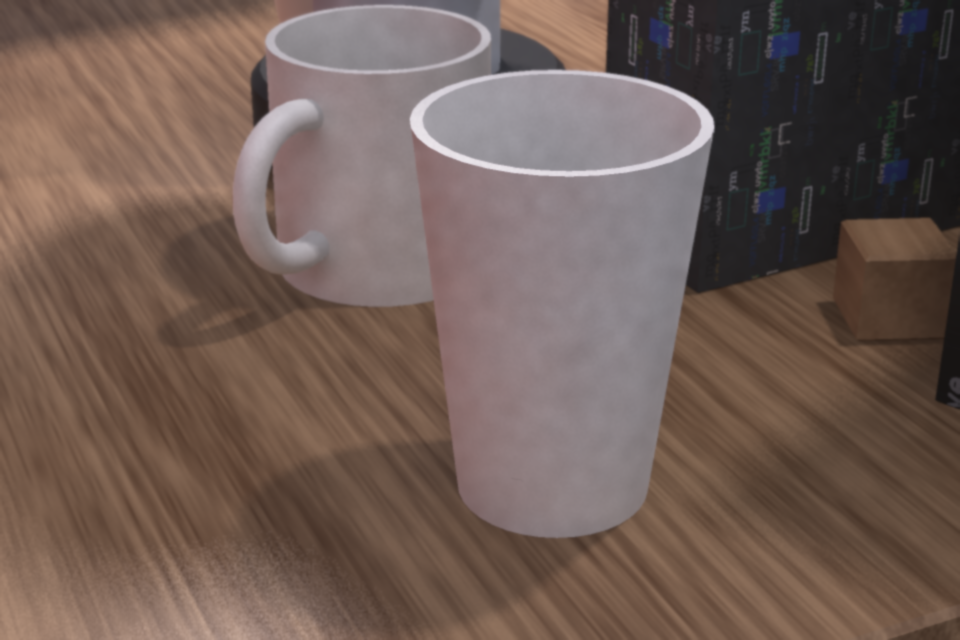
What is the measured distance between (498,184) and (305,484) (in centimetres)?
11.8

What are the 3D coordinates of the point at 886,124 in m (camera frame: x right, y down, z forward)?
(0.139, -0.067, 0.563)

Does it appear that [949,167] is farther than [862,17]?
Yes

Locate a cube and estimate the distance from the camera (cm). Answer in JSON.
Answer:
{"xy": [894, 279], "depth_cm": 51.2}

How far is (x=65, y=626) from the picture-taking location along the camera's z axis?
394 millimetres

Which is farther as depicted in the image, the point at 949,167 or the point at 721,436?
the point at 949,167

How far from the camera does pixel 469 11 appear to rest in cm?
62.3

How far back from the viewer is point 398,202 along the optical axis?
52.9 centimetres

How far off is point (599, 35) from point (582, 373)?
1.435ft

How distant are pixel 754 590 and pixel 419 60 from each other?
0.816ft

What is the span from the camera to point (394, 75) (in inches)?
20.04

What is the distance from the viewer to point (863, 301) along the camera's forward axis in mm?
515

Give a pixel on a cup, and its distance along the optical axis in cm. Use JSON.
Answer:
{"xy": [558, 284], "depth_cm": 38.4}

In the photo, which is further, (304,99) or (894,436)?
(304,99)

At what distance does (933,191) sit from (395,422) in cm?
22.9

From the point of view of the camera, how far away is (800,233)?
1.851 ft

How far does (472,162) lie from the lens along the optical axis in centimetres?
37.6

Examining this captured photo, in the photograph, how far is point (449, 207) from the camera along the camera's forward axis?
0.387 m

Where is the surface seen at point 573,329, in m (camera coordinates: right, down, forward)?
(0.022, 0.002, 0.391)
